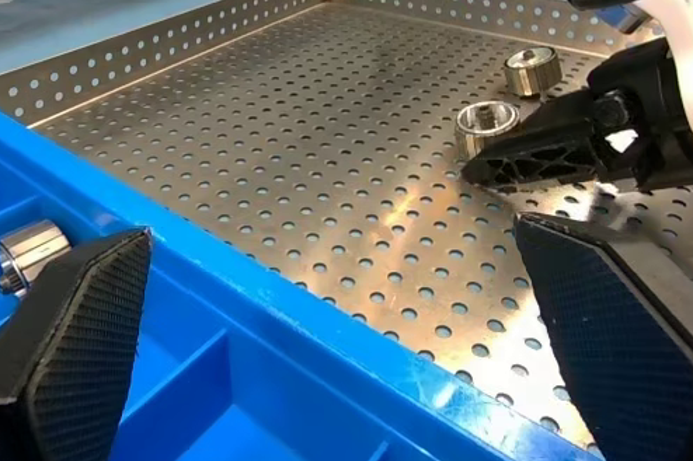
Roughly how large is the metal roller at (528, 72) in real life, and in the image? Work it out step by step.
Real size ≈ 4.1 cm
Edges: (505, 77), (560, 66)
Size in pixels = √((560 − 505)² + (77 − 66)²) = 56 px
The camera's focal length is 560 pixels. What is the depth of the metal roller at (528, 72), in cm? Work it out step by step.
Distance = focal length × real size / size in pixels = 560 × 4.1 / 56 = 41.0 cm
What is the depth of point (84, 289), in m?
0.076
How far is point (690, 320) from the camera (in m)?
0.064
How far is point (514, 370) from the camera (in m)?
0.216
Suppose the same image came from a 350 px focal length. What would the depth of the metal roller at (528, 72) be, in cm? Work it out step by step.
Distance = focal length × real size / size in pixels = 350 × 4.1 / 56 = 25.6 cm
